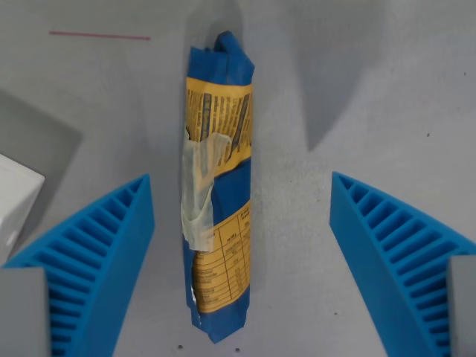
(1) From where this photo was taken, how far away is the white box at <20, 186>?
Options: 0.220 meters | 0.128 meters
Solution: 0.220 meters
